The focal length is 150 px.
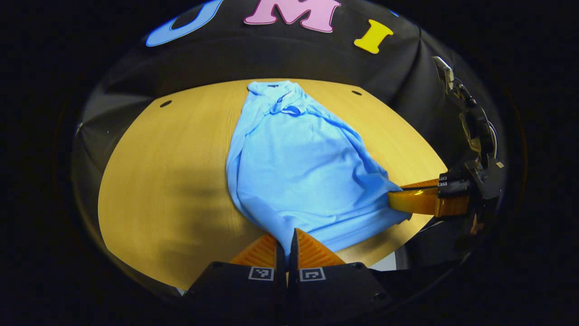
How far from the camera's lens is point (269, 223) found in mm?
140

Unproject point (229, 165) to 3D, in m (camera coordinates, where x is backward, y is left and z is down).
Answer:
(-0.217, 0.095, -0.001)

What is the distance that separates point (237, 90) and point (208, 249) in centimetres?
51.8

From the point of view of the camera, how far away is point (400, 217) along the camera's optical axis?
0.161 m

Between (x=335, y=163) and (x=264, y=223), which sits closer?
(x=264, y=223)

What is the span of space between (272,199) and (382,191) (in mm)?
173

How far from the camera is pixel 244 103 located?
0.361m

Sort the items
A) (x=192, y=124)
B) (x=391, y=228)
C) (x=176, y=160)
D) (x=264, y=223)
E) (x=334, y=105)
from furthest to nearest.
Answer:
(x=334, y=105) > (x=192, y=124) > (x=176, y=160) > (x=391, y=228) > (x=264, y=223)

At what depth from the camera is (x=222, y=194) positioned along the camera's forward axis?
0.631 feet

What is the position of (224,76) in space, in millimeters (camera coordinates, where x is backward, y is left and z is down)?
(-439, 262, -416)

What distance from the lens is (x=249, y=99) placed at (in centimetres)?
35.9

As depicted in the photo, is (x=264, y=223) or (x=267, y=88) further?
(x=267, y=88)

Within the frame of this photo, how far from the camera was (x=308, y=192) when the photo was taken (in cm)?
20.8

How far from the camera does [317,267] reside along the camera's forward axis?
7.0 centimetres

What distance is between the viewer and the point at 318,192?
0.690 ft

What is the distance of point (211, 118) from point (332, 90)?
477 mm

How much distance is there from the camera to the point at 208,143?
25.1 centimetres

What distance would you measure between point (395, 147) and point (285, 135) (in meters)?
0.304

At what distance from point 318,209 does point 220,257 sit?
153mm

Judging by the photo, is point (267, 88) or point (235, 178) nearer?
point (235, 178)

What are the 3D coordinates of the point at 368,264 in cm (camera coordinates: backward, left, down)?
(-14.1, -11.7, 16.2)

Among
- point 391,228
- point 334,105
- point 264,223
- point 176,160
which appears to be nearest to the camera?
point 264,223

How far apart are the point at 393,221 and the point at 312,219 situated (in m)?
0.130
